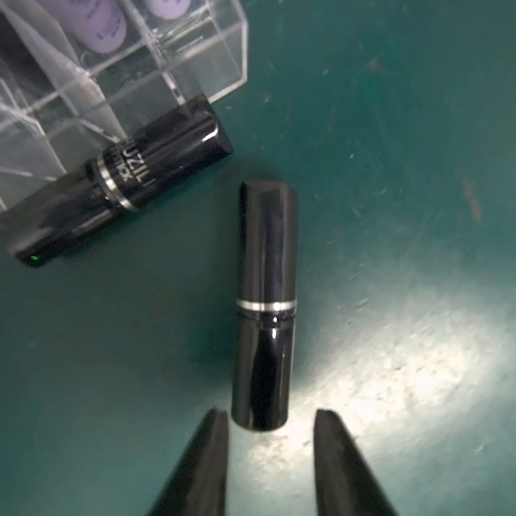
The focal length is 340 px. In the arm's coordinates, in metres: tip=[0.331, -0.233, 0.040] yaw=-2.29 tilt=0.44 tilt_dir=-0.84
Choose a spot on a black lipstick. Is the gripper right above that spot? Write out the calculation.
Black lipstick: at (269, 198)
Spot straight below the gripper: (270, 406)
Offset right in the picture ≈ 0.001 m
Offset up in the picture ≈ 0.062 m
Picture right, in the arm's axes = (cos(yaw), sin(yaw)) = (cos(-2.29), sin(-2.29)) = (-0.659, -0.752)
Picture up, in the arm's axes = (-sin(yaw), cos(yaw)) = (0.752, -0.659)
Move = offset right * picture right + offset up * picture up = 0.001 * (-0.659, -0.752) + 0.062 * (0.752, -0.659) = (0.046, -0.042) m
Goal = tip + move = (0.331, -0.233) + (0.046, -0.042) = (0.377, -0.275) m
Length of the move = sqrt(0.046^2 + (-0.042)^2) = 0.062 m
Lined up (within 0.02 m)? 0.062 >= 0.02, so no
